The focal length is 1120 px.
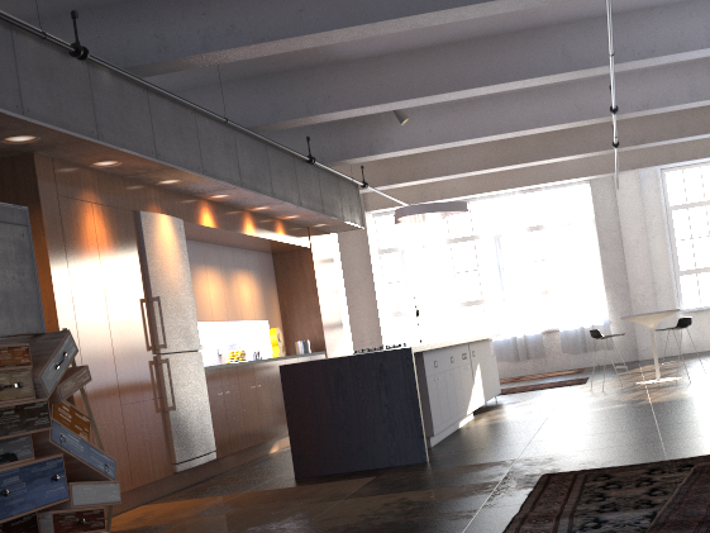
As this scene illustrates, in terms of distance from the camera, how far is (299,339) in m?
15.2

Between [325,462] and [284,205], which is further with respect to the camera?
[284,205]

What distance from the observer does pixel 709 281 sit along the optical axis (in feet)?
72.3

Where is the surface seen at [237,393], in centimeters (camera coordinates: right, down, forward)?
(-119, 130, 1157)

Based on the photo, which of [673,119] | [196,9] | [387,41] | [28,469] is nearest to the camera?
[28,469]

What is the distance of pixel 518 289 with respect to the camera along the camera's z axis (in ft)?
74.2

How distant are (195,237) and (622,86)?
18.6 ft

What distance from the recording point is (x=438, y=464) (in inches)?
350

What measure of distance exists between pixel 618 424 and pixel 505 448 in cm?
126

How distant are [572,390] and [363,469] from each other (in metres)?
7.03

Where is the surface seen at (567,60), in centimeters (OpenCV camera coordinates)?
(214, -207, 1130)

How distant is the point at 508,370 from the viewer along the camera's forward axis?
74.3 feet

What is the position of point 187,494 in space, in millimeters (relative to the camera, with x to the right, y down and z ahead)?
(-1390, 1907, 9444)

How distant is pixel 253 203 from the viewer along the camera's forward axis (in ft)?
40.4

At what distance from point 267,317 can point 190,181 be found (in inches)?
177

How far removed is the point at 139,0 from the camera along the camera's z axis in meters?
9.26

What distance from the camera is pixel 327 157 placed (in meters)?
14.9

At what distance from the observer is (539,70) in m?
11.4

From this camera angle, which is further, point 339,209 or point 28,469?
point 339,209

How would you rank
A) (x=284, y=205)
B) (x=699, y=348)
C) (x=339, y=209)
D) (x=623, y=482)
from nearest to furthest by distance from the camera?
(x=623, y=482) → (x=284, y=205) → (x=339, y=209) → (x=699, y=348)

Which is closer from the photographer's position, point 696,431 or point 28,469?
point 28,469

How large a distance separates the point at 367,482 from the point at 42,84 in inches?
140

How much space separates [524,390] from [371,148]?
486cm
